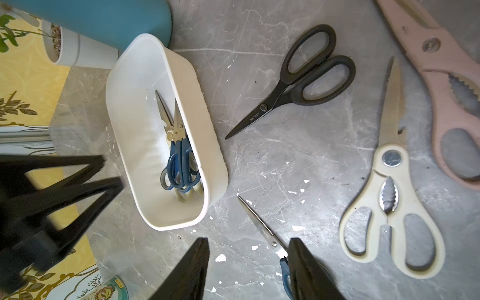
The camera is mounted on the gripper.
Q1. For alignment with the black scissors at (320, 64), is a left correction of the hand required? True or false?
A1. False

Q2. How far forward must the end effector still travel before its fingertips come level with the black scissors at (320, 64)?
A2. 14.1 centimetres

Q3. Where does the blue vase sit laterally compared with the fingertips?
A3. 16.8 centimetres to the left

Q4. How far is the blue vase beyond where the jaws currently end, along the gripper axis?
A4. 19.1 centimetres

Q5. Is the slim dark-blue-handled steel scissors at (179, 172) positioned less than 10 centimetres from the arm's fingertips? True or false?
A5. False

